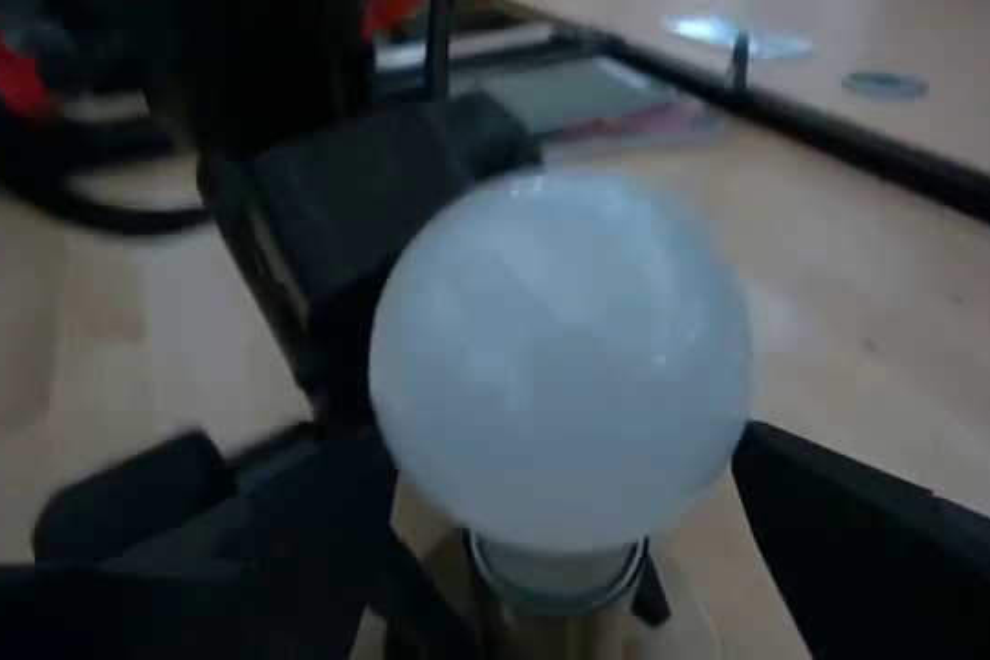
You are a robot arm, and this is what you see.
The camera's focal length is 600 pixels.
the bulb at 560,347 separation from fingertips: 3.3 cm
